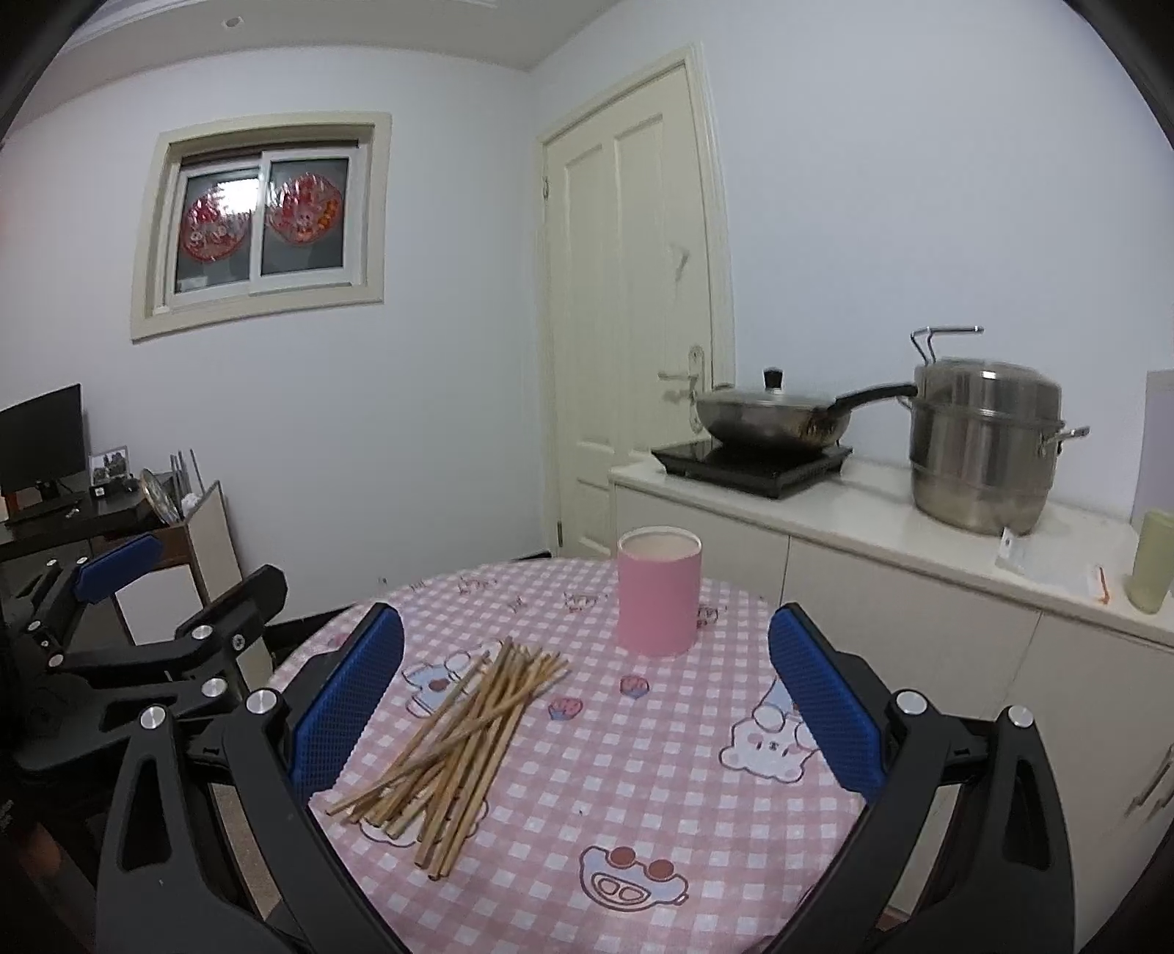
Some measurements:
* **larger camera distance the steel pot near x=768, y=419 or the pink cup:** The steel pot
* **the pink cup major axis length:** 13.0 cm
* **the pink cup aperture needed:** 7.6 cm
